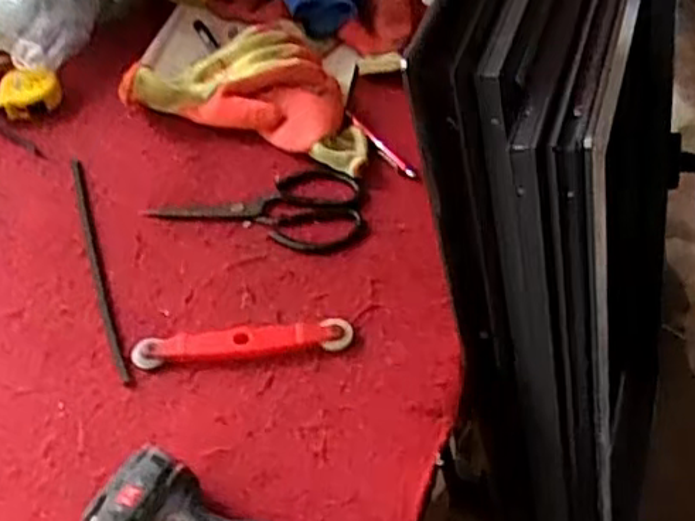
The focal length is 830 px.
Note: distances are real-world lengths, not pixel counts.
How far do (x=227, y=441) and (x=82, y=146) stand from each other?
46.3cm

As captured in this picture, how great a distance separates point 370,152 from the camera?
0.963 meters

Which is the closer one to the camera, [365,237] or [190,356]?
[190,356]

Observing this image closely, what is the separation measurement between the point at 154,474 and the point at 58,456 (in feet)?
0.432

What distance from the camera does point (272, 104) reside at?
0.979 meters

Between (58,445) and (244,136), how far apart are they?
42.8 cm

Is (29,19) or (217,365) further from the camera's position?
(29,19)

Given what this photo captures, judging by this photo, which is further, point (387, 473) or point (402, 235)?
point (402, 235)

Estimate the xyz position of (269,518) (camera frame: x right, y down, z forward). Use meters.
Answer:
(-0.061, 0.203, 0.656)

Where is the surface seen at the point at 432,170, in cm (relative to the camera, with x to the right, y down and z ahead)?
(6.5, -6.9, 63.5)

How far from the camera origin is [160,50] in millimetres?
1184

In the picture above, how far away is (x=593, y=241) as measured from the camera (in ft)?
2.151

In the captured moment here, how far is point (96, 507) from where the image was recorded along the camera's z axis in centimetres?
62.0

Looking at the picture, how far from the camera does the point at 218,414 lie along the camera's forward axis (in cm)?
72.2

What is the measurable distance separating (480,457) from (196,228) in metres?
0.398

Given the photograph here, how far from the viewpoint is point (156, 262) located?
0.863 metres

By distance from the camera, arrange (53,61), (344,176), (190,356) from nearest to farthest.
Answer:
(190,356), (344,176), (53,61)

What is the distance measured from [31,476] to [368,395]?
0.289 meters

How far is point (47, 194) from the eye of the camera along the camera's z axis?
0.938m

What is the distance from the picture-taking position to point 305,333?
76.7cm

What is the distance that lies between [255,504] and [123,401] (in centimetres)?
16.2

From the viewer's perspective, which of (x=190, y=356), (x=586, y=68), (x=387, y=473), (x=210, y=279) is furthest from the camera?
(x=210, y=279)

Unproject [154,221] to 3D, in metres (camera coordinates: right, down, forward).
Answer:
(-0.207, -0.042, 0.905)
